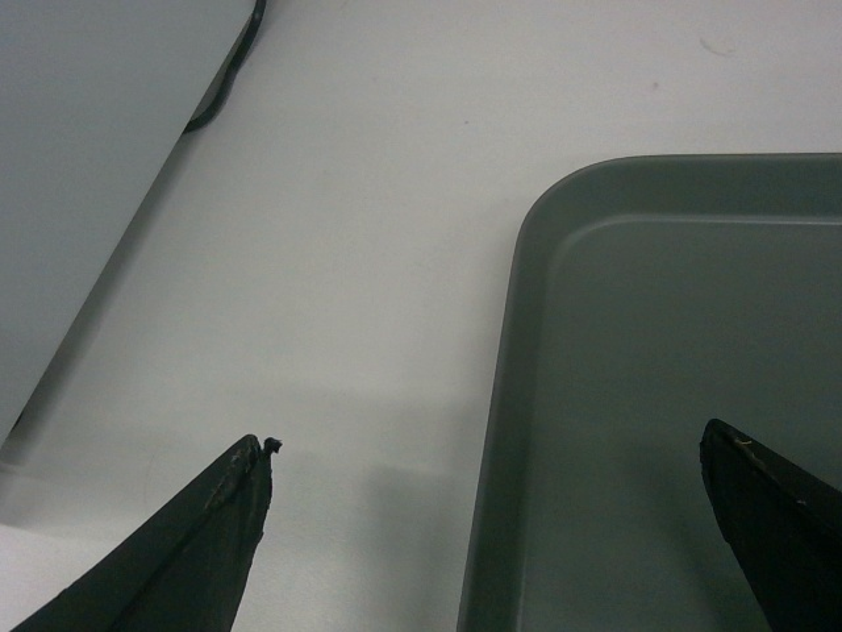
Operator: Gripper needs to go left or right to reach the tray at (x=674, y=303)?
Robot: Right, no doubt.
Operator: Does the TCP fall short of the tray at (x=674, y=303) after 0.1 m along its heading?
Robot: no
